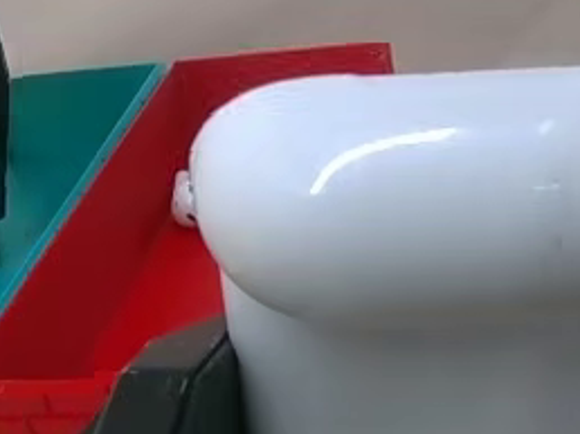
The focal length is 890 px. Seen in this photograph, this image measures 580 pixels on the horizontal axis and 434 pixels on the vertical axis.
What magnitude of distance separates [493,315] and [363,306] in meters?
0.012

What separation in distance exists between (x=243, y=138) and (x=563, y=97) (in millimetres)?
27

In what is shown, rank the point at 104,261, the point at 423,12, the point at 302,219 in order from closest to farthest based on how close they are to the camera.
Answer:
1. the point at 302,219
2. the point at 104,261
3. the point at 423,12

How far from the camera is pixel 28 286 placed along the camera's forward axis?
0.209 m

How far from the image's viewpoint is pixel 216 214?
7.4 cm

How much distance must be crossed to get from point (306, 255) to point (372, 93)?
0.58 inches

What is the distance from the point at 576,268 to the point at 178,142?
9.00 inches

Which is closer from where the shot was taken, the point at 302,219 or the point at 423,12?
the point at 302,219

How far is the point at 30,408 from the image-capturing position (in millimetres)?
180

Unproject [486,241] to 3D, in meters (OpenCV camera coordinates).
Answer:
(0.016, 0.002, 0.070)

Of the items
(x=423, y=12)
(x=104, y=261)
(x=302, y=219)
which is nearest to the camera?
(x=302, y=219)

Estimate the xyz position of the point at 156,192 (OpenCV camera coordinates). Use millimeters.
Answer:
(-39, -7, 272)

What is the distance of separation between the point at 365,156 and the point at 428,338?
21 millimetres

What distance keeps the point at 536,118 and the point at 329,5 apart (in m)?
0.329

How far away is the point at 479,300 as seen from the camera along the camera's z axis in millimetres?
74

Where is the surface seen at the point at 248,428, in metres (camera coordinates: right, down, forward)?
(-0.004, 0.023, 0.095)

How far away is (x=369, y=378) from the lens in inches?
3.35

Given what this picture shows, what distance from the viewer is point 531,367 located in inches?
3.31

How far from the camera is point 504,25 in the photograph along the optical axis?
34.2 centimetres

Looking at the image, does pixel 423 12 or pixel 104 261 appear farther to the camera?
pixel 423 12

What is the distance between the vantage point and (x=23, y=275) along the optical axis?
0.689 feet

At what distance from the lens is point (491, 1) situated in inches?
14.25
